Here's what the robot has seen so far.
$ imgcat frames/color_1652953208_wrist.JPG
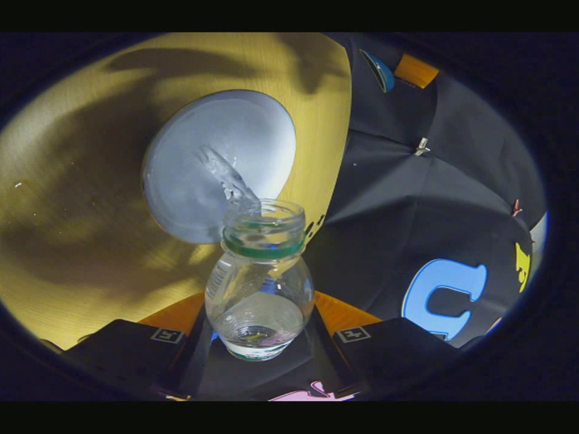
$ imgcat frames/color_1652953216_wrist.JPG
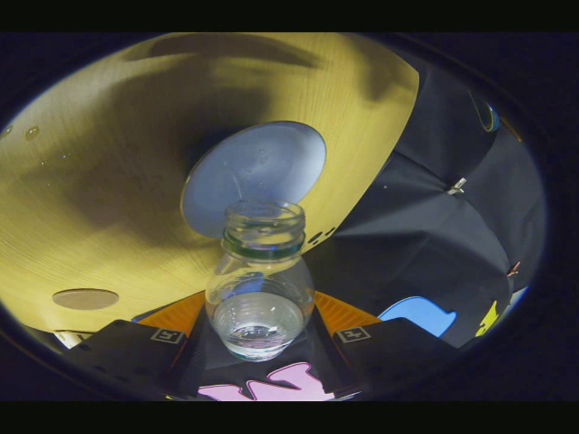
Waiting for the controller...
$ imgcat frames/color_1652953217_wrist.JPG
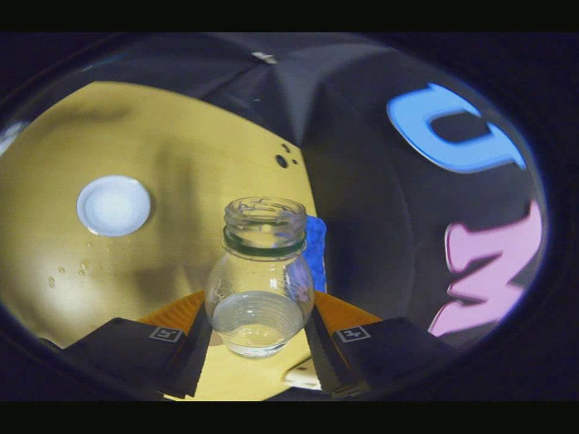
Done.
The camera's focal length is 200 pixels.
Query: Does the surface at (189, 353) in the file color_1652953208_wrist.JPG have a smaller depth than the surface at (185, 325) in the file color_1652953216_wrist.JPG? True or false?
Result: True.
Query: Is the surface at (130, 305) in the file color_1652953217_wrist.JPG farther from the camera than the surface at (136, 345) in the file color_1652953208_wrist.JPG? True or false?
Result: True.
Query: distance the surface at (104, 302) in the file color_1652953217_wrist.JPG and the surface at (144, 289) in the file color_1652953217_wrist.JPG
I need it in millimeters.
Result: 60 millimetres.
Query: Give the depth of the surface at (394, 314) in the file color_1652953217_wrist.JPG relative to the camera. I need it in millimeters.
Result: 354 millimetres.
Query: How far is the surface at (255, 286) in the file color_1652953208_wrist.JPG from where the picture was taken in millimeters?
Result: 91 millimetres.
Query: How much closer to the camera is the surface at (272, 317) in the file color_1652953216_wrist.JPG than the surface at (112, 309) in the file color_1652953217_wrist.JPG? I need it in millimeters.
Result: 39 millimetres.
